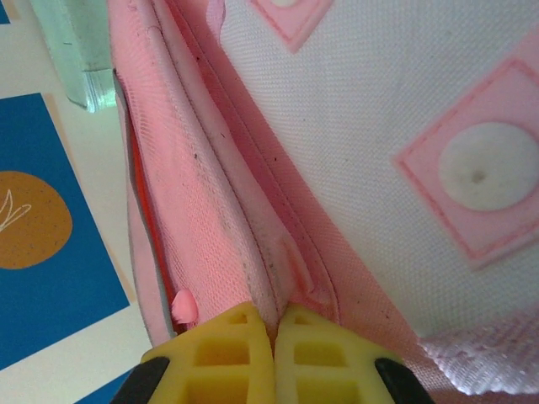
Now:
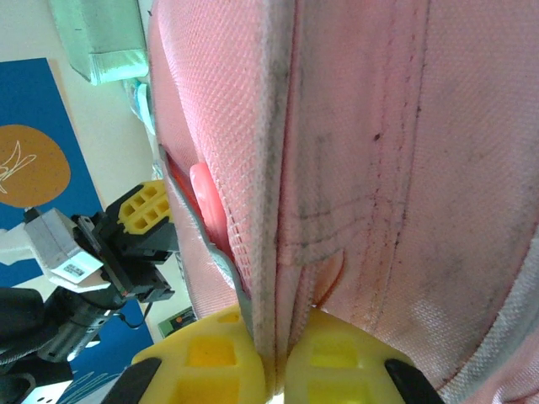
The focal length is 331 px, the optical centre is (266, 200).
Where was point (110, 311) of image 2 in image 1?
out of view
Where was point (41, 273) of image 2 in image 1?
[40, 349]
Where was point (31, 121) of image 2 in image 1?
[24, 166]
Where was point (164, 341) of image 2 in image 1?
on the gripper
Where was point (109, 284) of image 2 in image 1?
out of view
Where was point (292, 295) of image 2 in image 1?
moved
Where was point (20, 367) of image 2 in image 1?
out of view
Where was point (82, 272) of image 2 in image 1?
out of view
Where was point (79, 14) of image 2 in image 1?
[68, 24]
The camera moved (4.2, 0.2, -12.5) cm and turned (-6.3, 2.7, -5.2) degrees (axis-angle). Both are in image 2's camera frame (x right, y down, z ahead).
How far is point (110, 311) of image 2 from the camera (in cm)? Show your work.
Match in image 1: out of view, so can't triangulate
Depth ≈ 30.1 cm
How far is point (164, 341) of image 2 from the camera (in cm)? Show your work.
Match in image 1: it moves with the camera, so can't triangulate
Depth ≈ 7.0 cm
